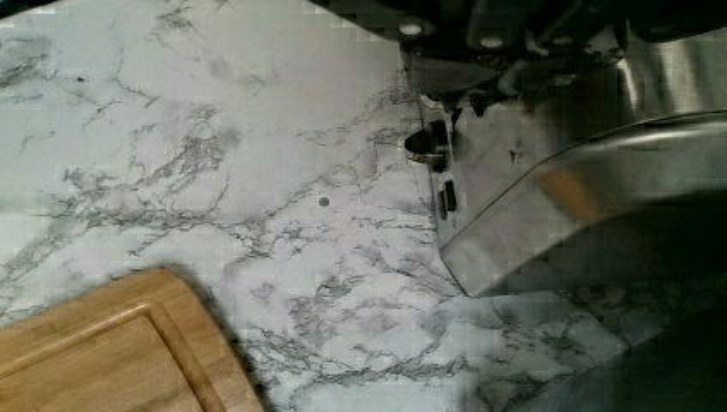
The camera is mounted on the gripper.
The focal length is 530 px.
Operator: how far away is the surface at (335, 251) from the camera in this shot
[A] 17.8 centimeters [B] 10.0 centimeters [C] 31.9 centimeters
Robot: [C]
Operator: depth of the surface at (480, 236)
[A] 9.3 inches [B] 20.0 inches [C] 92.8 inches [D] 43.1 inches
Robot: [A]
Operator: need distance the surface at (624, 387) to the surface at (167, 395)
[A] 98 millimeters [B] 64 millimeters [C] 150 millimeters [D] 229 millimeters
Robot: [D]
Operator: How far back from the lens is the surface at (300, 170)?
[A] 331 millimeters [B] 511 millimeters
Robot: [A]
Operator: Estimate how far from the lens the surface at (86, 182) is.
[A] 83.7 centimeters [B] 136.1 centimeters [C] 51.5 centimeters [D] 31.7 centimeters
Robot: [D]
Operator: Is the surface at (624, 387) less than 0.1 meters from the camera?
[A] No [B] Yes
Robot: [A]
